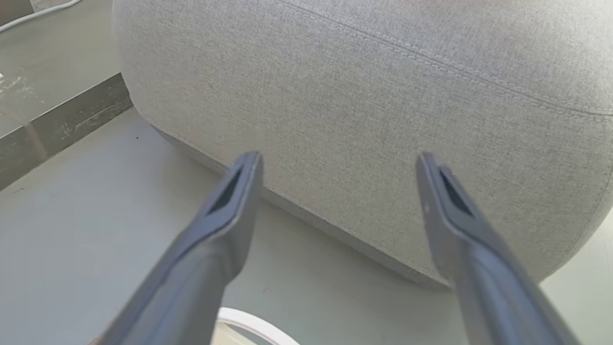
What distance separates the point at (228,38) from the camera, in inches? ~13.3 in
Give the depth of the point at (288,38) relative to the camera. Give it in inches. ~12.4 in
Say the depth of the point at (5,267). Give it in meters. ~0.458 m
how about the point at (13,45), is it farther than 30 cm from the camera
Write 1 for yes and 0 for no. 1
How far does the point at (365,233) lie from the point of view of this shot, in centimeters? ~39.7 cm
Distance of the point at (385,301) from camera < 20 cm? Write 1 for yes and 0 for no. 0
